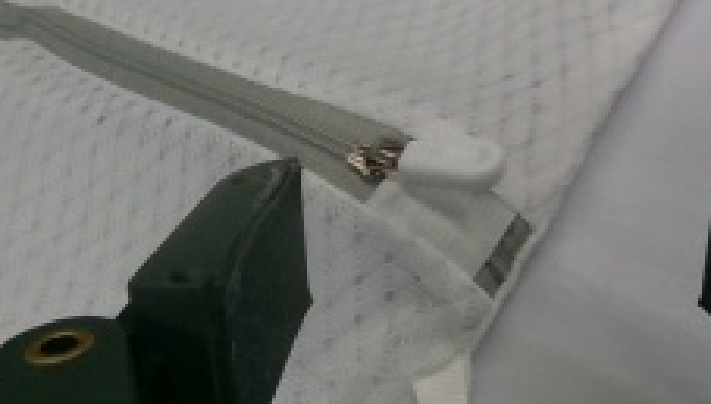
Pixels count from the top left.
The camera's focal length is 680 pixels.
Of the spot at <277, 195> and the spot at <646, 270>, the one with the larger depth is the spot at <646, 270>.
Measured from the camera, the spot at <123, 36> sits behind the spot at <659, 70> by 9.6 centimetres.
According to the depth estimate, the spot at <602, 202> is 14.0 centimetres from the camera.
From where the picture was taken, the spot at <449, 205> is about 16.1 centimetres away.
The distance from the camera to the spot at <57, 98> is 23.9 centimetres.
